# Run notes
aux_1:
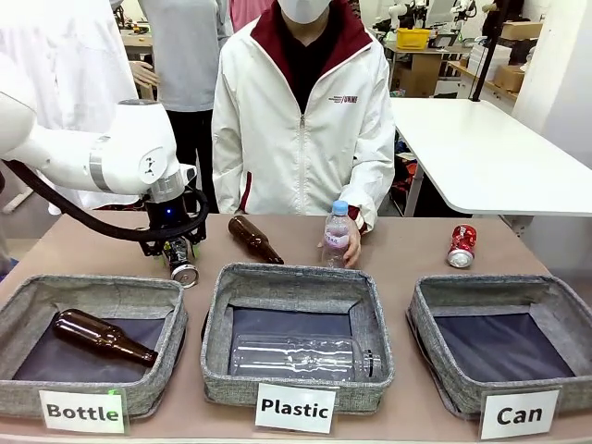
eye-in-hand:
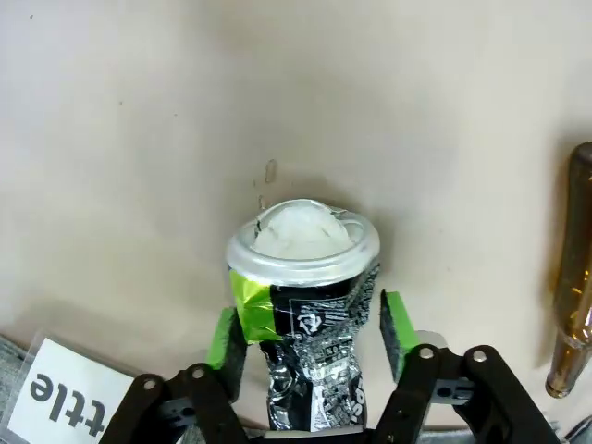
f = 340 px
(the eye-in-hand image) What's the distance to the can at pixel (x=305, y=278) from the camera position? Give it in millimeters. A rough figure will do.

About 103 mm.

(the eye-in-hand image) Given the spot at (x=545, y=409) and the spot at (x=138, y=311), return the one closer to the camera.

The spot at (x=138, y=311).

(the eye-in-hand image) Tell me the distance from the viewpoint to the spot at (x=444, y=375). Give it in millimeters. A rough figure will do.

About 92 mm.

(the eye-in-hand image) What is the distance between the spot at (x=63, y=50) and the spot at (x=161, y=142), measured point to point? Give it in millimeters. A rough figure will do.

About 68 mm.

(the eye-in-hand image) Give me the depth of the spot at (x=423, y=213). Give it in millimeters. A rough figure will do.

About 150 mm.

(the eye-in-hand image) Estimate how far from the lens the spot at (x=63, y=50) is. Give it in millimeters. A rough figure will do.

About 109 mm.

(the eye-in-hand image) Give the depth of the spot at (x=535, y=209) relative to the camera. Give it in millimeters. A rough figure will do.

About 151 mm.

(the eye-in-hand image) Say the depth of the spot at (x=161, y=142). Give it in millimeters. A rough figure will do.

About 131 mm.

